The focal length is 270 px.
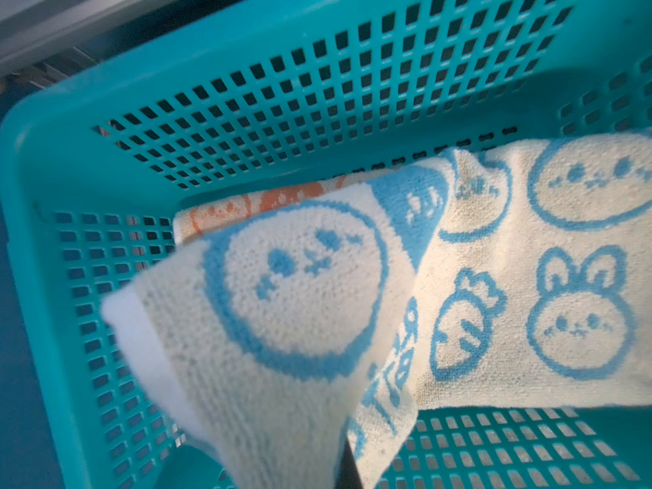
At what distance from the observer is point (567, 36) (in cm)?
14.3

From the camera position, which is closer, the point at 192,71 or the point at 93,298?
the point at 192,71

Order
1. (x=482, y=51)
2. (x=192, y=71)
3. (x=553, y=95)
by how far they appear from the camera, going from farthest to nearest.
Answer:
(x=553, y=95) → (x=482, y=51) → (x=192, y=71)

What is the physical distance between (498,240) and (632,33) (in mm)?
102

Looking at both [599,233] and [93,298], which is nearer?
[599,233]

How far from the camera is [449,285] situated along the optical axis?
0.153 meters

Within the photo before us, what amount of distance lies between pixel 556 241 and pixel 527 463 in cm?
12.1

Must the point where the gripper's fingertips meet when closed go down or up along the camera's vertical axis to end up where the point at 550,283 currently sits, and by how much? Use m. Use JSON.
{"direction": "up", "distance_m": 0.035}

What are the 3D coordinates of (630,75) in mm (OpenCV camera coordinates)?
(149, -77, 143)

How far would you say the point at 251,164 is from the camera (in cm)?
19.9

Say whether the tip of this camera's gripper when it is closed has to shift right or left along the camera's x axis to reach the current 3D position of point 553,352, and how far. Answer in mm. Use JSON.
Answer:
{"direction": "right", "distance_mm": 120}

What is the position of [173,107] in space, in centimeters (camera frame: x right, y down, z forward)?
(-7.9, -6.6, 14.1)

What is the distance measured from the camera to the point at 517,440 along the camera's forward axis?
0.559 feet

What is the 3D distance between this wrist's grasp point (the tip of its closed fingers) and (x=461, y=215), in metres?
0.112

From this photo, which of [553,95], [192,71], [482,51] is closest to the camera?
[192,71]

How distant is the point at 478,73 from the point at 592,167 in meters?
0.074

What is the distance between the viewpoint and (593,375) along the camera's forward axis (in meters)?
0.141

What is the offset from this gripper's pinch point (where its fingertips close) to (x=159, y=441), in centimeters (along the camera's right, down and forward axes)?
(-11.8, 8.2, 10.0)

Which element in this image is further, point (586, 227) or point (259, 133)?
point (259, 133)

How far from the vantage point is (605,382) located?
141 mm

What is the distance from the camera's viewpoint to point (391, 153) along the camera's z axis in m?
0.206

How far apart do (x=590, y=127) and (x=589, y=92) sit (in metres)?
0.018

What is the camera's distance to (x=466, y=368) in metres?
0.154

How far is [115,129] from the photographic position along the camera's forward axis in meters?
0.147

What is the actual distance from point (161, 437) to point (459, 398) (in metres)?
0.209

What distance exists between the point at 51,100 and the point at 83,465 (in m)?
0.176

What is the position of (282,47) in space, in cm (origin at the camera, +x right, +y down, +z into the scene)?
(-2.0, -8.2, 12.3)
